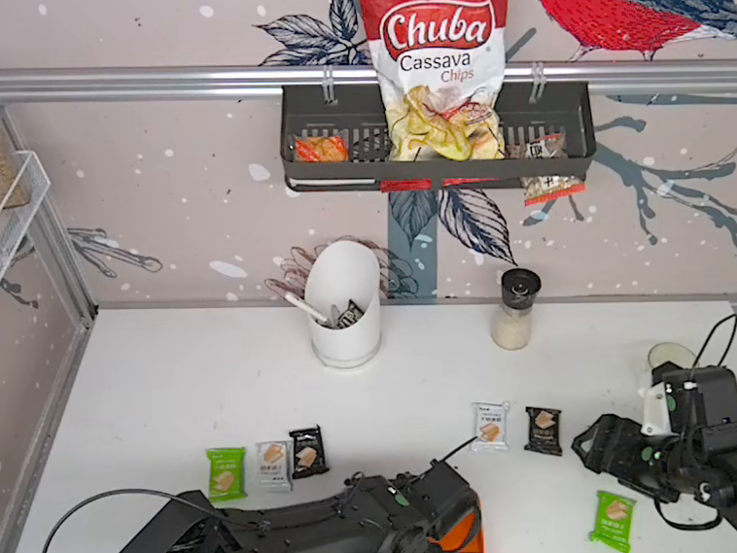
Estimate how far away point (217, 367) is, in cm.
111.1
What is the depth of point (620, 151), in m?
1.087
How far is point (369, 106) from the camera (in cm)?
91.3
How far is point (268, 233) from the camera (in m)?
1.176
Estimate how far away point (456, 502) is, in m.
0.743
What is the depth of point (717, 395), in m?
0.660
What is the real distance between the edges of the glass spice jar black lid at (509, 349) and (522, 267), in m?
0.139
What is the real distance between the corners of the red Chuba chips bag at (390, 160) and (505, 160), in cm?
14.6
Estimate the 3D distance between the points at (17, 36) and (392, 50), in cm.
49.7
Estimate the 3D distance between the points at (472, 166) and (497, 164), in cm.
3.3
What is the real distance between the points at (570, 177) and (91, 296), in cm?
83.8
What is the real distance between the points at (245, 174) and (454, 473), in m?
0.601
